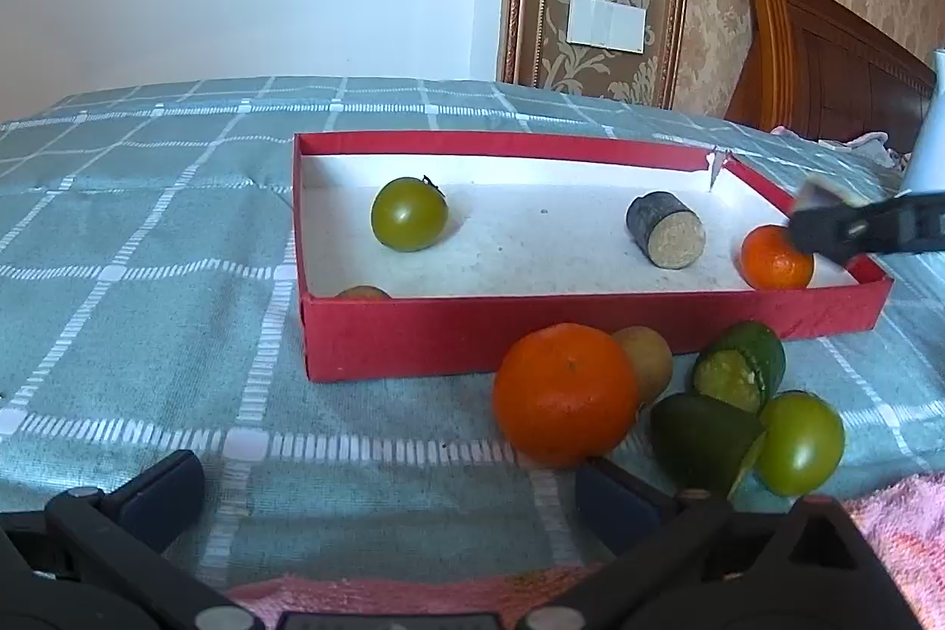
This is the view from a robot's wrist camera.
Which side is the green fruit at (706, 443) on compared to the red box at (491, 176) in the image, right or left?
right
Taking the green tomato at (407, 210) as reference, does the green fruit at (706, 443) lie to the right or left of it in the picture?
right
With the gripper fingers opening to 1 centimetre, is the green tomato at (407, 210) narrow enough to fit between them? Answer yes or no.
no
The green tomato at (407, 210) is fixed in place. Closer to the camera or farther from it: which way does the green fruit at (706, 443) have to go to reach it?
farther
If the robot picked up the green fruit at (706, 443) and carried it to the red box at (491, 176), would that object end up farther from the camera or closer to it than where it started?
farther
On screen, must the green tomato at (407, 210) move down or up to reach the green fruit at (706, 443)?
down
